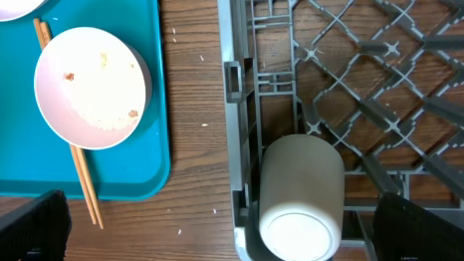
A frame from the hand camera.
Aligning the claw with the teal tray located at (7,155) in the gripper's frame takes 10.6 inches left and 6.7 inches down.
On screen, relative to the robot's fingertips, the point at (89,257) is lower.
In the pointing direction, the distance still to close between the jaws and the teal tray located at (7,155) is 10.2 inches.
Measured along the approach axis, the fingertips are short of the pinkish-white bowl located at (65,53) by 9.5 inches.
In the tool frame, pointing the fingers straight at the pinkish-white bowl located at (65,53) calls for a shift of 6.3 inches left and 1.2 inches down.
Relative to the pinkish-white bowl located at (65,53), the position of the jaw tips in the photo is lower.
